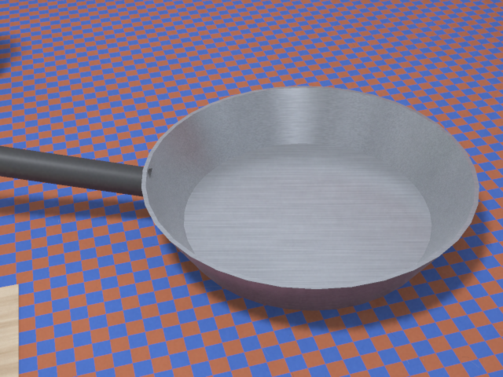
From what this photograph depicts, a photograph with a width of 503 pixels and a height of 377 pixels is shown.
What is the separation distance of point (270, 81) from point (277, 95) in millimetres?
104

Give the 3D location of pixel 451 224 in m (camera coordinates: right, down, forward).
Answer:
(0.138, 0.025, 0.497)

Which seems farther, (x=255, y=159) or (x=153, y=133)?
(x=153, y=133)

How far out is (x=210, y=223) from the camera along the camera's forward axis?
53.7 centimetres

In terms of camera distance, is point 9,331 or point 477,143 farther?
point 477,143

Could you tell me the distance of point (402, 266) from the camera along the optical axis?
497 millimetres

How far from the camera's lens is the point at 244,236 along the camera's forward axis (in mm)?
524

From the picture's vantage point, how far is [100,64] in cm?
74.8

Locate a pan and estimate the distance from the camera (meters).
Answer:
[293, 192], 0.564 meters

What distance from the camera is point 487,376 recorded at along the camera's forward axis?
428 mm

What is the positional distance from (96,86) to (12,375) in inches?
13.81

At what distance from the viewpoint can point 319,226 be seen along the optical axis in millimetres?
532

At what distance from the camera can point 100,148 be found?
0.625 metres

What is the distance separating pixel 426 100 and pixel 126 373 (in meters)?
0.394

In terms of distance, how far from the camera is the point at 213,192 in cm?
56.6

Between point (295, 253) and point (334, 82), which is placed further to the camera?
point (334, 82)

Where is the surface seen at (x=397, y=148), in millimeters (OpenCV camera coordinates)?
(119, -32, 586)

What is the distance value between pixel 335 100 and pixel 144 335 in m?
0.266
